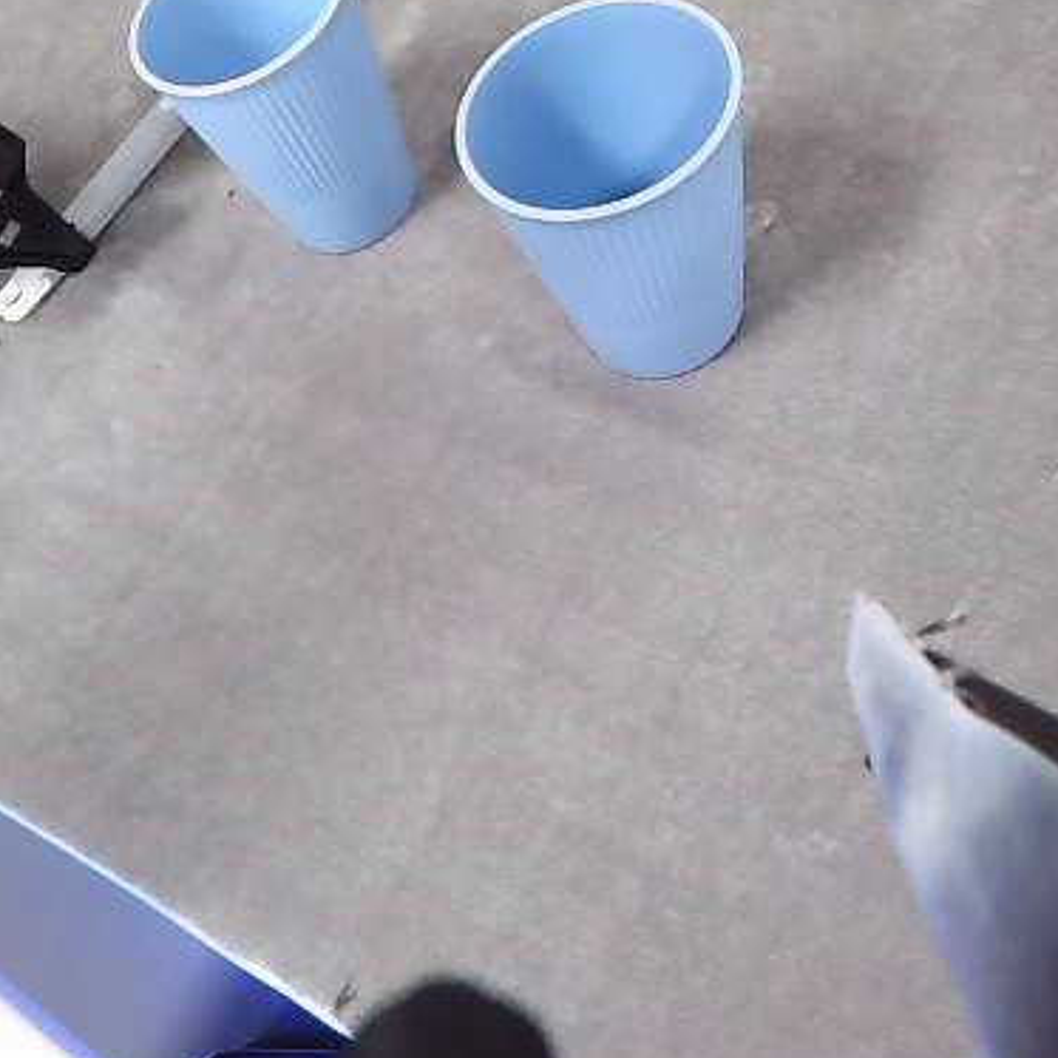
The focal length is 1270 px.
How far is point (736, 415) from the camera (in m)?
0.416
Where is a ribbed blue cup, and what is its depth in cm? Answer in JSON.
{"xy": [251, 38], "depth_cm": 48.1}
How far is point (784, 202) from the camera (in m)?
0.450
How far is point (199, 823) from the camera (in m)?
0.408
